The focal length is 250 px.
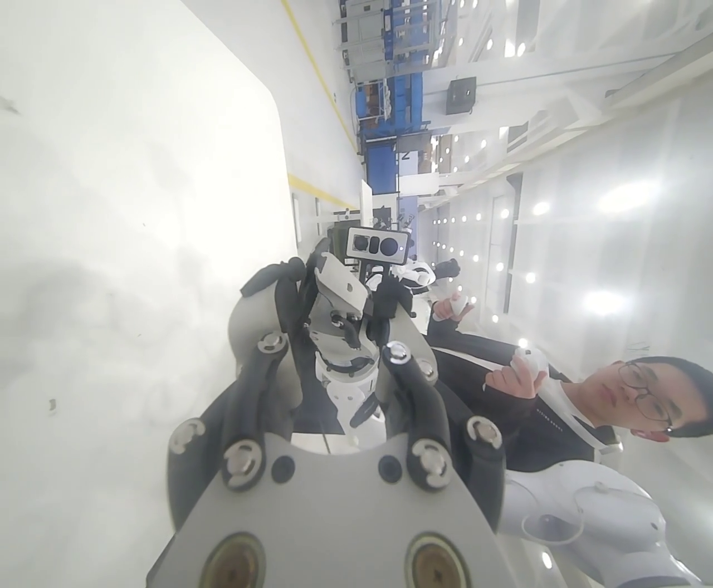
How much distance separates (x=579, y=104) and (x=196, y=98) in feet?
29.687

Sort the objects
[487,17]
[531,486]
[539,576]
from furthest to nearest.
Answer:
[487,17] > [539,576] > [531,486]

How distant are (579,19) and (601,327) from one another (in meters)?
6.885

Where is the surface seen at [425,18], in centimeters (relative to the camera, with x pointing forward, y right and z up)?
(445.4, 147.7, 492.1)

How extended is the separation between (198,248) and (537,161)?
9549 millimetres

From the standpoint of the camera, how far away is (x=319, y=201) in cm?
297.5

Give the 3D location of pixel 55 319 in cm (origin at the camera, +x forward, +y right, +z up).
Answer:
(18.8, -21.8, -2.1)

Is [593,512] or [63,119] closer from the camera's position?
[63,119]

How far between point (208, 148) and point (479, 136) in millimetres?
9078

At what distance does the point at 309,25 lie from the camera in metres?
2.695

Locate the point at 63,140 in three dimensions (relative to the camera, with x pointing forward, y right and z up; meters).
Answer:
(0.195, -0.219, 0.119)

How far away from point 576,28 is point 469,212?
4.223m

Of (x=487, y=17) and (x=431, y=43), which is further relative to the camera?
(x=487, y=17)

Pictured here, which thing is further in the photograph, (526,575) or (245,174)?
(526,575)

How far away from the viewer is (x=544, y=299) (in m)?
7.042

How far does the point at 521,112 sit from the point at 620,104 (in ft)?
6.371

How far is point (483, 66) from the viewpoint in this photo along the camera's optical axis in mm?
5663

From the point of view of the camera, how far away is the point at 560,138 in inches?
261.45

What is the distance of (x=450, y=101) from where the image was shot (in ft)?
19.050

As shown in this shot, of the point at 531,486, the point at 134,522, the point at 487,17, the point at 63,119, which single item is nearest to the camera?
the point at 63,119

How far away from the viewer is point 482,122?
6197 millimetres

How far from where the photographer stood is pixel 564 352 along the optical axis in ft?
21.990

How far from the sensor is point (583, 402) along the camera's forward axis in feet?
1.985
